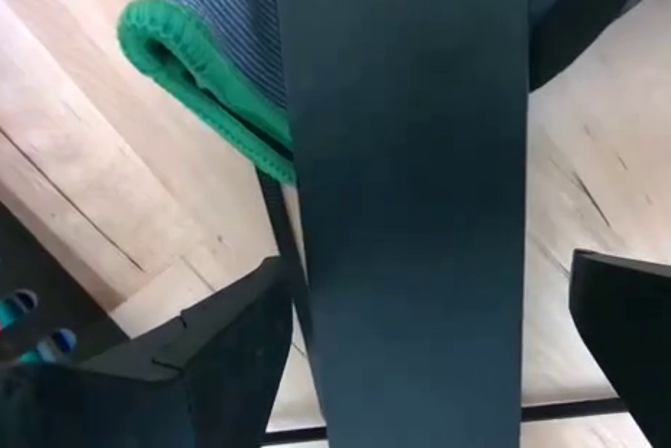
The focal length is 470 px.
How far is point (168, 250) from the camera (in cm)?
13.2
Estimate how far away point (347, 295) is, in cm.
9.2
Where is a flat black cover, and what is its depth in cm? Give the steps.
Position in the image: (399, 144)
Opposite edges: (297, 187), (523, 187)
Size in the image = 523 - 297 = 226 px
True size: about 4.2 cm
Distance = focal length * true size / size in the image = 470 * 4.2 / 226 = 8.7 cm
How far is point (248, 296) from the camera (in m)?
0.08
